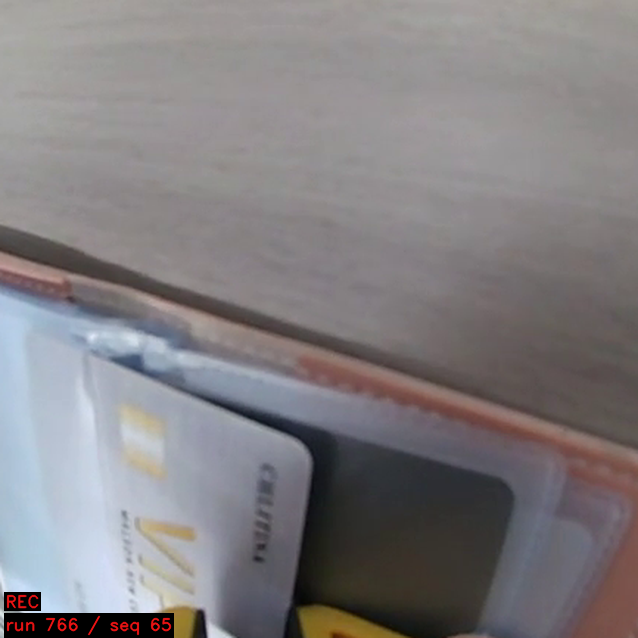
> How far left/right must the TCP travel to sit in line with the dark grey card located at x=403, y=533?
17 mm right.
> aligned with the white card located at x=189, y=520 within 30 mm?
Yes.
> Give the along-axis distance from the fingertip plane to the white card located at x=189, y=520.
Roughly 12 mm.
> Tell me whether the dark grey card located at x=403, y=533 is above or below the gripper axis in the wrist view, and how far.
25 mm up.
